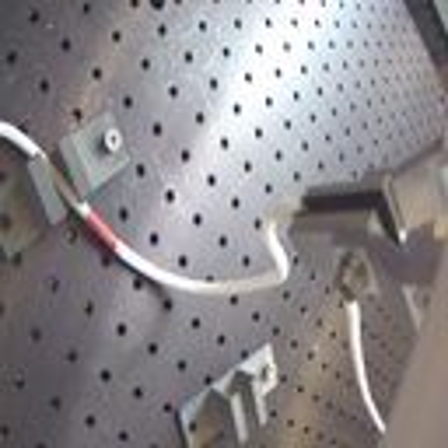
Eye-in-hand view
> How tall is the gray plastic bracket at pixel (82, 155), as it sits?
0.021 meters
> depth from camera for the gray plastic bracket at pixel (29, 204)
0.182 meters
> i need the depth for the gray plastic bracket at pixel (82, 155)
0.203 meters
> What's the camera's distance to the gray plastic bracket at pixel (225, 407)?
0.245 meters
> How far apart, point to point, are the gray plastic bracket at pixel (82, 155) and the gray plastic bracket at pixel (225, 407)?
0.157 meters
